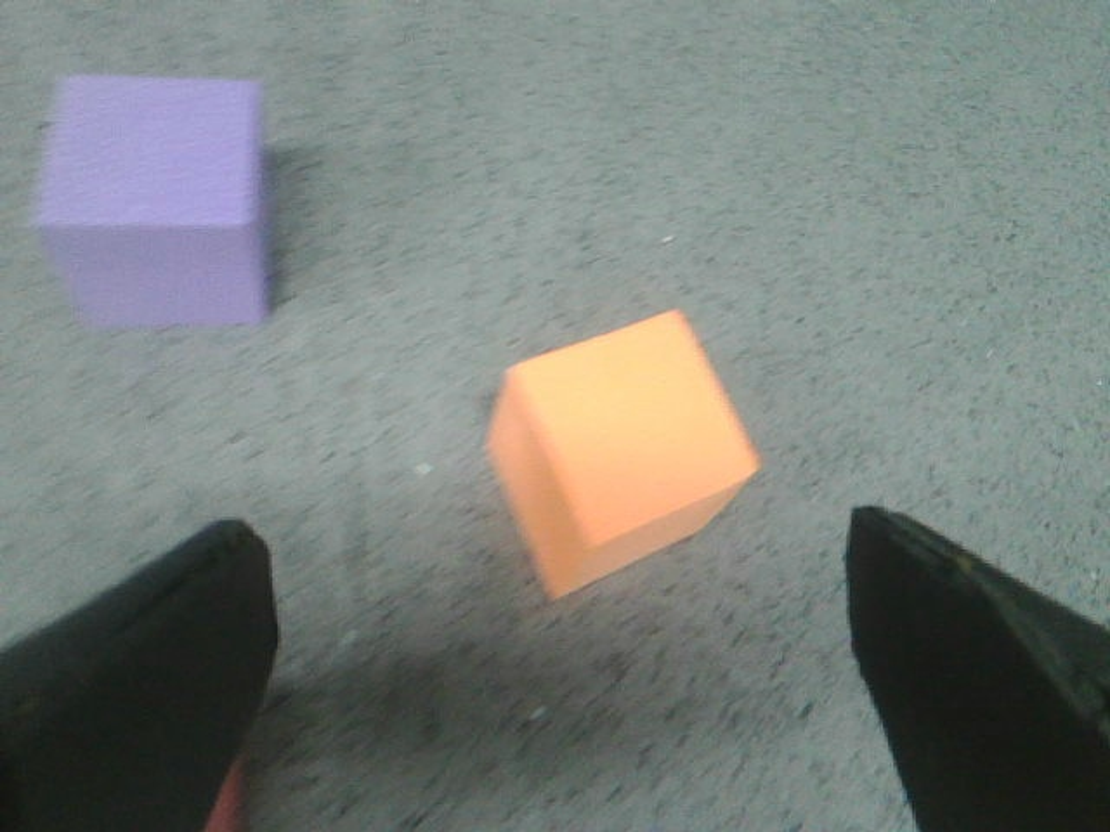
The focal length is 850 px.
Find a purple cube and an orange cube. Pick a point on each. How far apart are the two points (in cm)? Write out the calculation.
Purple cube: pixel (151, 217), depth ≈ 25.7 cm
Orange cube: pixel (618, 441), depth ≈ 24.9 cm
Gap across the image ≈ 15.5 cm
Depth gap = 25.7 − 24.9 = 0.8 cm
Total distance = √(gap across the image² + depth gap²) = √(15.5² + 0.8²) = 15.5 cm
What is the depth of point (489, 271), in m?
0.34
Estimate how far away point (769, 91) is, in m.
0.42
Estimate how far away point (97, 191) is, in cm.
25.8
